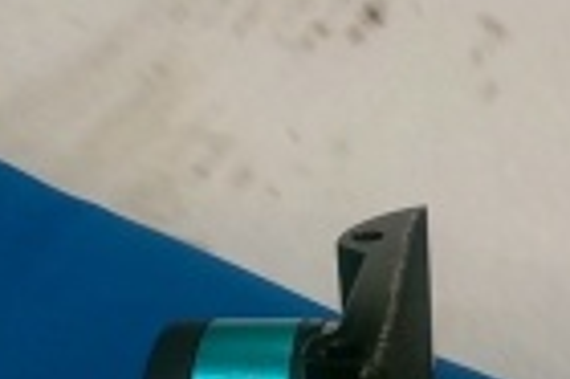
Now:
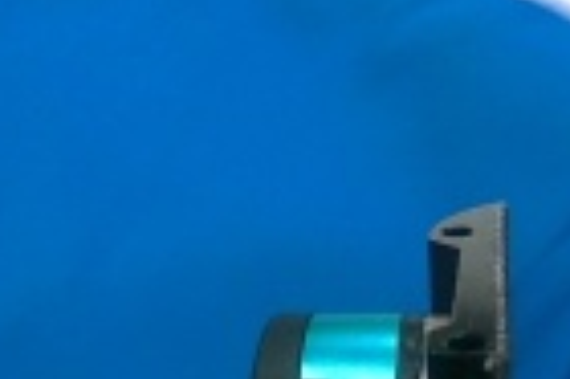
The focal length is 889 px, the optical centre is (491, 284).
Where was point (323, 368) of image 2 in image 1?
on the gripper
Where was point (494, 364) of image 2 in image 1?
on the gripper
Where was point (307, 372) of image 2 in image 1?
on the gripper
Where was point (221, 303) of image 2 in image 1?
out of view
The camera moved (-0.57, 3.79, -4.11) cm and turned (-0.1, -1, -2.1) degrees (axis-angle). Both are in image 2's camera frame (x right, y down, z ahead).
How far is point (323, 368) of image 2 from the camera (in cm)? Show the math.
Match in image 1: it moves with the camera, so can't triangulate
Depth ≈ 8.4 cm
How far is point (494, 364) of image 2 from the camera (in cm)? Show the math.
Match in image 1: it moves with the camera, so can't triangulate
Depth ≈ 8.2 cm
